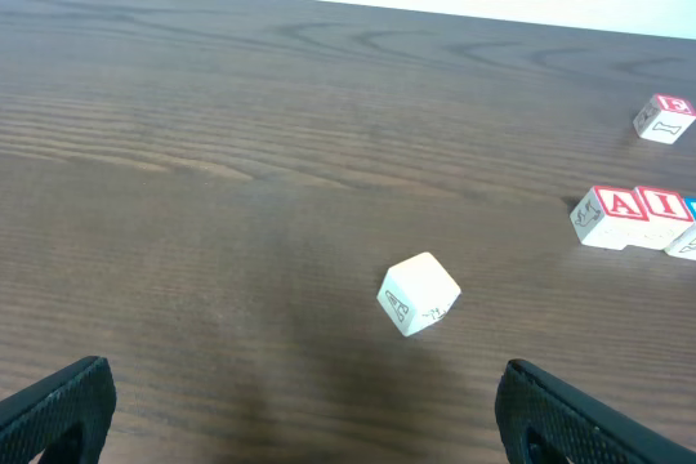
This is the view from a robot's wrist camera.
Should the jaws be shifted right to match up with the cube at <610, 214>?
Yes
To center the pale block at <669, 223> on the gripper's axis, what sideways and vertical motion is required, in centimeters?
24.5 right and 4.3 down
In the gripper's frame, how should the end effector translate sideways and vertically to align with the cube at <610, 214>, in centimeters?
20.3 right and 3.7 down
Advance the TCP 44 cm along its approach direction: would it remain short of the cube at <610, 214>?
No
